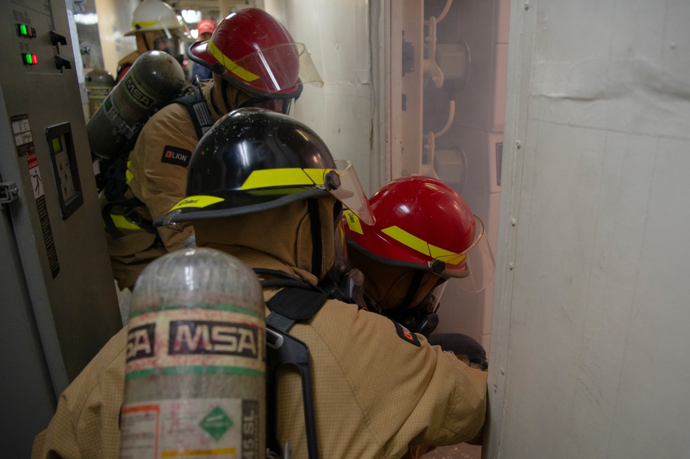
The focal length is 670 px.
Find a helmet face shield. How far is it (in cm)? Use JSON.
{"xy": [475, 264], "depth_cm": 148.8}
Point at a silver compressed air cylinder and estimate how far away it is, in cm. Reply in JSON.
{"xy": [133, 102], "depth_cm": 189.2}
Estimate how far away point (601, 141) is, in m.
0.885
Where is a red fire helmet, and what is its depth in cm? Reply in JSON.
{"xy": [422, 230], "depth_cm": 139.3}
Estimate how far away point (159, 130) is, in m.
1.759
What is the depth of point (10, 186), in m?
1.260
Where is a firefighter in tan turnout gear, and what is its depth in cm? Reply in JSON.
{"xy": [174, 132], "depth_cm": 177.7}
